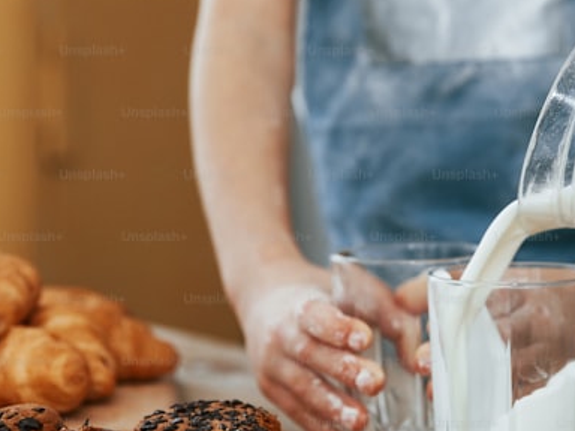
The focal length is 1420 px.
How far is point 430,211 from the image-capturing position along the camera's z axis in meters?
1.54

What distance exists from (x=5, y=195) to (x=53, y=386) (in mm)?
1810

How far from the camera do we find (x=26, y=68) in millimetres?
2967

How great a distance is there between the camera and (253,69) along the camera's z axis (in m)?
1.55

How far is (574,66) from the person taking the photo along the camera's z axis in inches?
35.9

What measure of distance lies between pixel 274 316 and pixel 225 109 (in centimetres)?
37

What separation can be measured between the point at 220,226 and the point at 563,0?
42cm

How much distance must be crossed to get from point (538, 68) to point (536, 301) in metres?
0.60

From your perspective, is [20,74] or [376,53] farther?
[20,74]

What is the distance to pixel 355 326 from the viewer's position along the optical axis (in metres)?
1.08

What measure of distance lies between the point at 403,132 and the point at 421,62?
3.1 inches

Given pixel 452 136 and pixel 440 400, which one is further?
pixel 452 136

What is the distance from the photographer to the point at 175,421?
3.01 ft

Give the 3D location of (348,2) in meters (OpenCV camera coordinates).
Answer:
(0.07, -0.24, 1.59)

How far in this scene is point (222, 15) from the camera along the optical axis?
1.56m

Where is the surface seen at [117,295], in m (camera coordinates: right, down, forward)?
(-0.36, 0.17, 3.07)

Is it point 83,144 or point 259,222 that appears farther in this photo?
point 83,144

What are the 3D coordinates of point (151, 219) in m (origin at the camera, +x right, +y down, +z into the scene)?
(-0.29, 0.01, 3.12)

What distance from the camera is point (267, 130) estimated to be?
1518mm

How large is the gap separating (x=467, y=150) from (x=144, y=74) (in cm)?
167

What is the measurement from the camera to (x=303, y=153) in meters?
3.35

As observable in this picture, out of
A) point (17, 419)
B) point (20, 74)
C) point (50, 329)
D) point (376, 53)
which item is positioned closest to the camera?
point (17, 419)

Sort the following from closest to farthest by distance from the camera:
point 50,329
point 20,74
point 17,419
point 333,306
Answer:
point 17,419 < point 333,306 < point 50,329 < point 20,74
